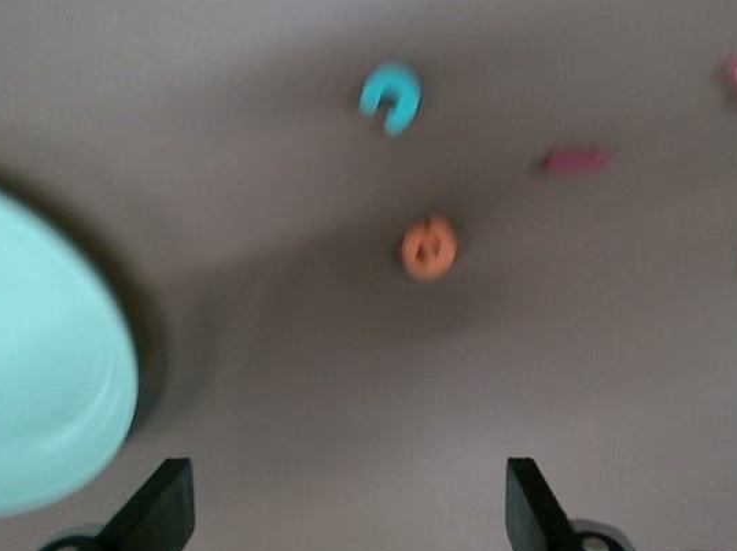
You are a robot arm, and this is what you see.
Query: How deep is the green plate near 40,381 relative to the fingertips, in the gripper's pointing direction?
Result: ~113 mm
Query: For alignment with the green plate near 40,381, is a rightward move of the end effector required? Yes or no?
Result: No
